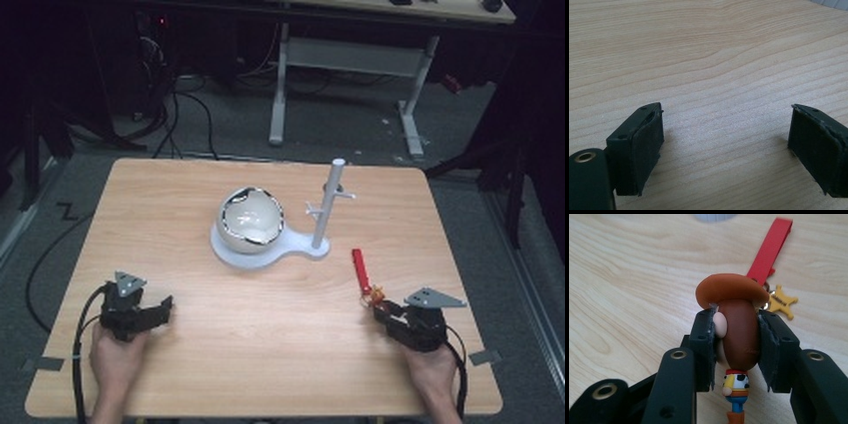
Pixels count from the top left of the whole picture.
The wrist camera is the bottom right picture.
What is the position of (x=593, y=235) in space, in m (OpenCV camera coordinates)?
(-0.134, -0.098, 0.229)

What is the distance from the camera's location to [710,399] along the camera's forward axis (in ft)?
0.376

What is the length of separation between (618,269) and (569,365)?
9.6 centimetres

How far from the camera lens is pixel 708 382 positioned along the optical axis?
8.0 cm

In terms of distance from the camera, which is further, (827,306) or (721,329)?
(827,306)

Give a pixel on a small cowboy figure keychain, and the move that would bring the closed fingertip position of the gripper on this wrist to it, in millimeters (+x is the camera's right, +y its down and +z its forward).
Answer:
(736,328), offset (-2, -2, -22)

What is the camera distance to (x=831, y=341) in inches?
4.88

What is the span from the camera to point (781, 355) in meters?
0.072

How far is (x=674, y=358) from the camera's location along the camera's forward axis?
0.228 ft

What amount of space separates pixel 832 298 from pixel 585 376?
7.44 inches

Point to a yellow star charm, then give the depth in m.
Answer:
(781, 302), 0.139 m

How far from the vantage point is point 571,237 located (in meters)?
0.231

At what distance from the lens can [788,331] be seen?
7.7cm

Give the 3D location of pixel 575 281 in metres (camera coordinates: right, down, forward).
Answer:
(-0.126, -0.036, 0.188)

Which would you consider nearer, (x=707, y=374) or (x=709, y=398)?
(x=707, y=374)

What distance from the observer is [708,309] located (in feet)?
0.341

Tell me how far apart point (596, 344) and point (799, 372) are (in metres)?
0.140

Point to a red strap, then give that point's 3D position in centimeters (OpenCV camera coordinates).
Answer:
[770,249], at (5.5, -6.1, 16.4)

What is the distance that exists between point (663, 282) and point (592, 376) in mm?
91

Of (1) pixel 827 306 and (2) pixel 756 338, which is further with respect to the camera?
(1) pixel 827 306
